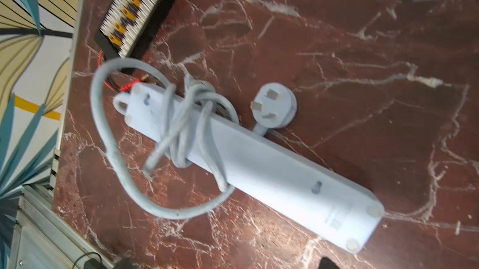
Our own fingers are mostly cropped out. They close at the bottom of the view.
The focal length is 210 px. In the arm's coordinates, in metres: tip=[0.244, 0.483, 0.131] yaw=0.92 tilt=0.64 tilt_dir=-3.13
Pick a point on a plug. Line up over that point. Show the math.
Plug: at (274, 102)
Going straight down, the gripper lands at: (273, 209)
Offset right in the image ≈ 0.007 m
Offset up in the image ≈ 0.090 m
Image right, in the arm's axes = (cos(yaw), sin(yaw)) = (cos(0.92), sin(0.92)) = (0.606, 0.796)
Image up, in the arm's axes = (-sin(yaw), cos(yaw)) = (-0.796, 0.606)
Move = offset right × image right + offset up × image up = 0.007 × (0.606, 0.796) + 0.090 × (-0.796, 0.606) = (-0.067, 0.060) m
Goal = tip + move = (0.244, 0.483) + (-0.067, 0.060) = (0.177, 0.543) m
Distance to move = √((-0.067)² + 0.060²) = 0.090 m
Lined up before moving (within 0.02 m)? 0.090 ≥ 0.02, so no
